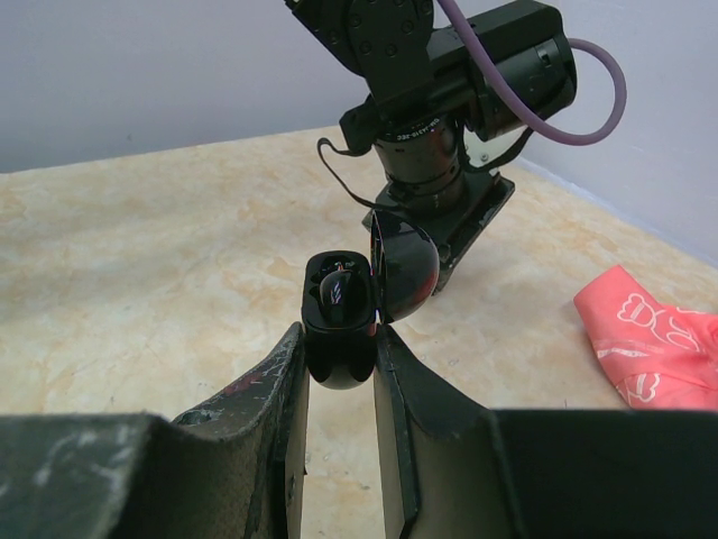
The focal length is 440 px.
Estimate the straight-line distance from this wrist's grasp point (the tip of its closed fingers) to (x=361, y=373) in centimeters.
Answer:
3.1

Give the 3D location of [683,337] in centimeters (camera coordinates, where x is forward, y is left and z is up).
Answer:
(35.9, -26.9, -5.3)

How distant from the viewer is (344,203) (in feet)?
1.822

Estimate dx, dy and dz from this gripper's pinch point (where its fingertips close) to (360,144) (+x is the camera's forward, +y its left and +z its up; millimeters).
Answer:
(128, -5, 101)

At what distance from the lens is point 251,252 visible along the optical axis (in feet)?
1.498

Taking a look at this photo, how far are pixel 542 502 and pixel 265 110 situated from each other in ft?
2.619

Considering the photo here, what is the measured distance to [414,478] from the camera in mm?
61

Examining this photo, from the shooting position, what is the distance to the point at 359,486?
0.901 ft

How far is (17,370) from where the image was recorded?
317 millimetres

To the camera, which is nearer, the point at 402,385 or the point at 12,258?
the point at 402,385

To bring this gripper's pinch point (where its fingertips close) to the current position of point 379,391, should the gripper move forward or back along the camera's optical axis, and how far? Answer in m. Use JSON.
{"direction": "back", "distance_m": 0.032}

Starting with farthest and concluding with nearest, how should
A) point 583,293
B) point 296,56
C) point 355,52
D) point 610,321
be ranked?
point 296,56, point 583,293, point 610,321, point 355,52

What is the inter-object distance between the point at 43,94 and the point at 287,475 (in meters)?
0.683

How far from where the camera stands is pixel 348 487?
0.273 m

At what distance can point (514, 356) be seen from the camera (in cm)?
37.6

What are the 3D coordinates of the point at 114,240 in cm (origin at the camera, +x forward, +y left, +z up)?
(44.9, 25.1, 3.3)

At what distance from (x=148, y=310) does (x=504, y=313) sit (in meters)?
0.323

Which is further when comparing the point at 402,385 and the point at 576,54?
the point at 576,54

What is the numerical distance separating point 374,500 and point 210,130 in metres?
0.636

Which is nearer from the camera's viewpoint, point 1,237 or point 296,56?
point 1,237

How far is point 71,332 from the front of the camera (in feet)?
1.143

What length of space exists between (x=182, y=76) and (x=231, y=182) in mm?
215

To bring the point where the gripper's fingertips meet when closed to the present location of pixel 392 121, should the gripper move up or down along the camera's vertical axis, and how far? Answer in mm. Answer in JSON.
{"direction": "up", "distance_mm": 112}

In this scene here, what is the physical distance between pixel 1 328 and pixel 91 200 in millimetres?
206

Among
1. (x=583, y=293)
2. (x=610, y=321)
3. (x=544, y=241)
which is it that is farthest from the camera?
(x=544, y=241)

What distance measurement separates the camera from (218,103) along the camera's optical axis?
701 mm

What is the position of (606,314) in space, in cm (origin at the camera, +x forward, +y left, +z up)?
(37.1, -21.1, -3.6)
